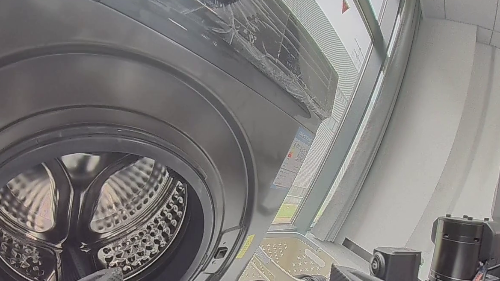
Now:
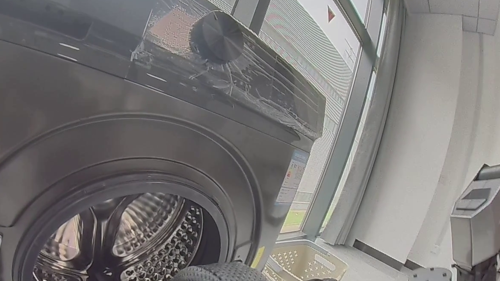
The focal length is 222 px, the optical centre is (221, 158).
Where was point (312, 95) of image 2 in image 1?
[324, 68]
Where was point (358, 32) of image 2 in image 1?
[371, 28]
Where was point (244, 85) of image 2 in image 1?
[248, 35]
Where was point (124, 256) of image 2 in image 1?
[103, 232]
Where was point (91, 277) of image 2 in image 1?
[64, 252]
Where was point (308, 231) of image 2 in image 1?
[298, 225]
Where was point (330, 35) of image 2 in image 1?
[339, 31]
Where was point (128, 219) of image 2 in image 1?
[111, 193]
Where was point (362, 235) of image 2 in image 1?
[353, 235]
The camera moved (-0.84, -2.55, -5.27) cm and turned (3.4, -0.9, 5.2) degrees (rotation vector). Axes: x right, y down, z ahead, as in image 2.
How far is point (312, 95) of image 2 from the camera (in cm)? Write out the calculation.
Match in image 1: (324, 68)
Lens distortion: too large to triangulate
Depth ≈ 38.5 cm
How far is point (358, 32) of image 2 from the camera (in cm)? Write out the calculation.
Match in image 1: (371, 28)
Lens distortion: too large to triangulate
Depth ≈ 163.2 cm
